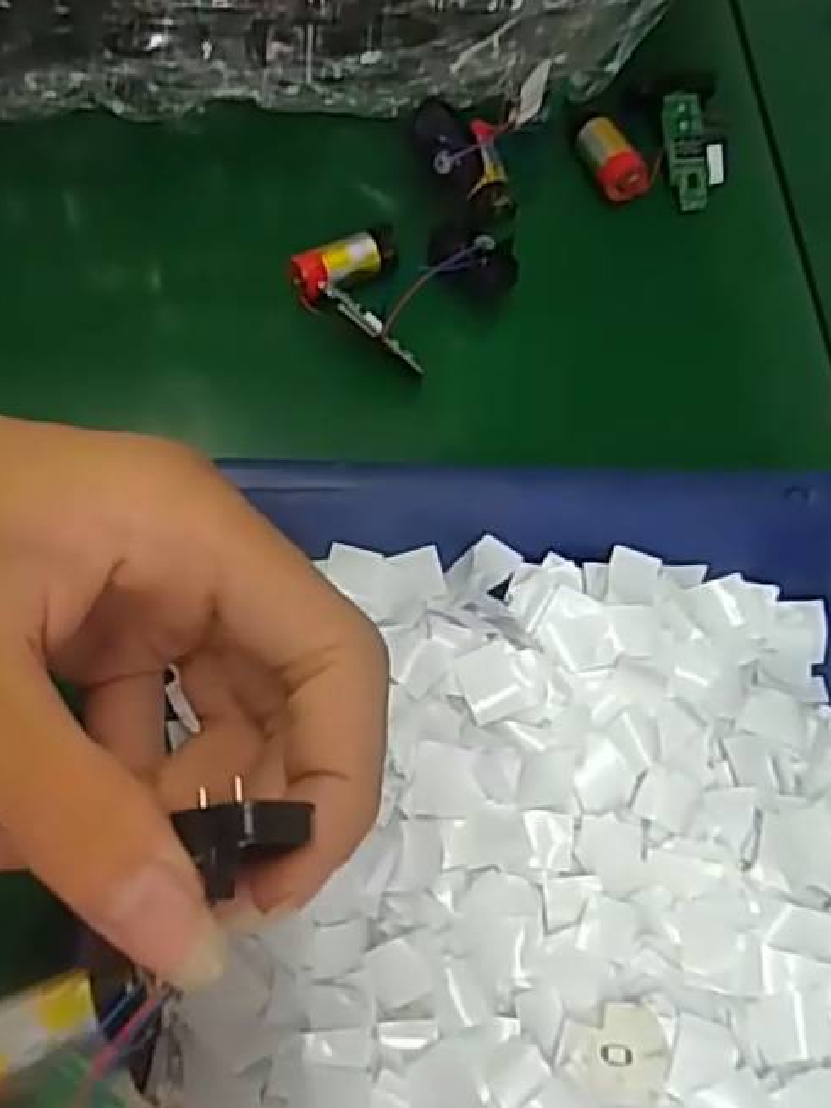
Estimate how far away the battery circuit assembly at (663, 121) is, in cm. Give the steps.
Edge pixels: (571, 142), (727, 142)
Actual size ≈ 5.6 cm
Apparent size = 727 - 571 = 156 px
Focal length ≈ 1000 px
Distance = focal length × actual size / apparent size = 1000 × 5.6 / 156 = 35.9 cm
